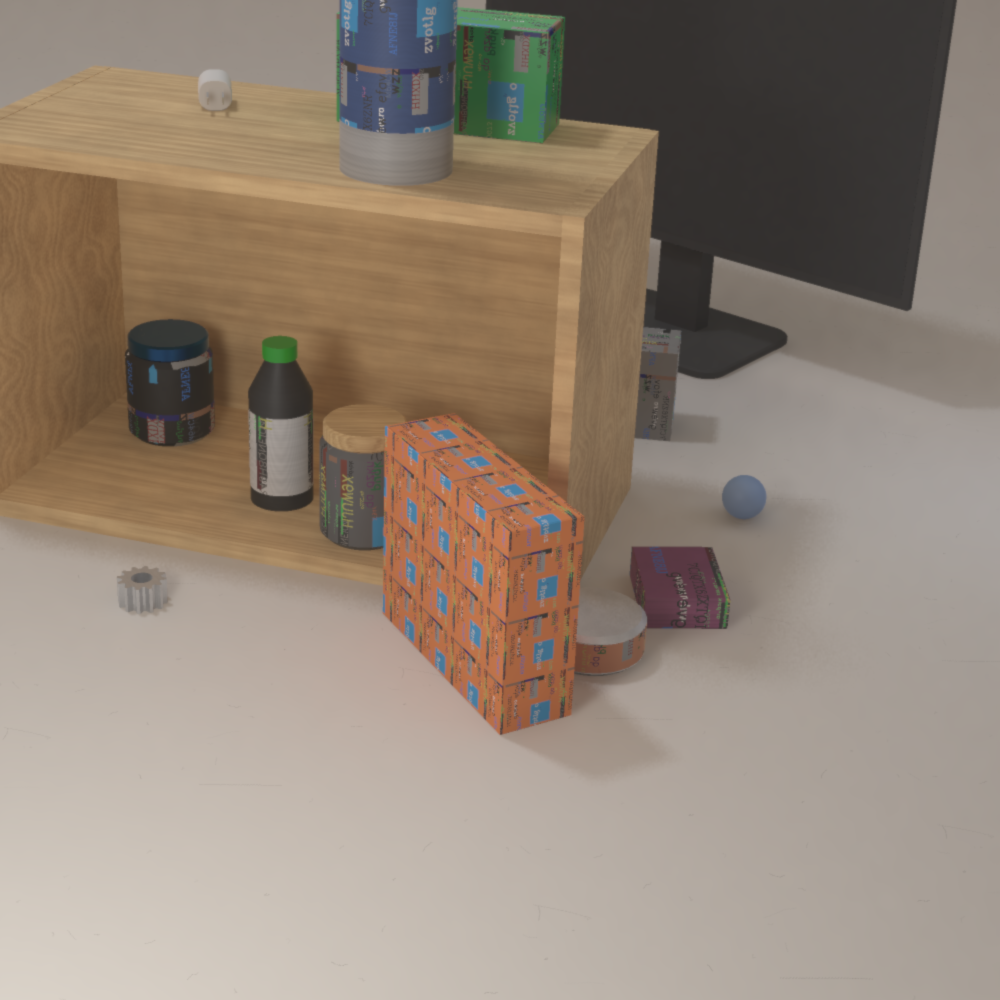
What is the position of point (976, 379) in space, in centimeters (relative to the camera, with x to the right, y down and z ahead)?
(51.1, -12.9, 199.0)

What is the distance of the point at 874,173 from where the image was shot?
72.31 inches

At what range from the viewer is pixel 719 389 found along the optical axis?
1.938 m

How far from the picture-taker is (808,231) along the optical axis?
1.907 meters

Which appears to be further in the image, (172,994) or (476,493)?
(476,493)

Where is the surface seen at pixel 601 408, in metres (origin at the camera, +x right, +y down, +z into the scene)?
(0.083, -0.075, 1.526)

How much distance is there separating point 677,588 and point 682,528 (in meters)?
0.164

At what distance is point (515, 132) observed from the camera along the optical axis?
5.000 ft

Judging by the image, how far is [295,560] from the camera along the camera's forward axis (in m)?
1.552

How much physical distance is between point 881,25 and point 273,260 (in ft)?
2.047

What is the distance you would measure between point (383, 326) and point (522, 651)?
49.8 centimetres

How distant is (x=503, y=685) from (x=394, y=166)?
0.399 metres

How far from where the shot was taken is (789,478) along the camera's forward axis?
175.2 cm

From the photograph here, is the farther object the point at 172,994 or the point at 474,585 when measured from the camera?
the point at 474,585

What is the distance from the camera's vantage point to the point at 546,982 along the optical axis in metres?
1.113

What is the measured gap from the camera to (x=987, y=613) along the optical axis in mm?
1536

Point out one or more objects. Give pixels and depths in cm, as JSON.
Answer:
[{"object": "jar", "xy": [354, 475], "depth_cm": 151.9}]
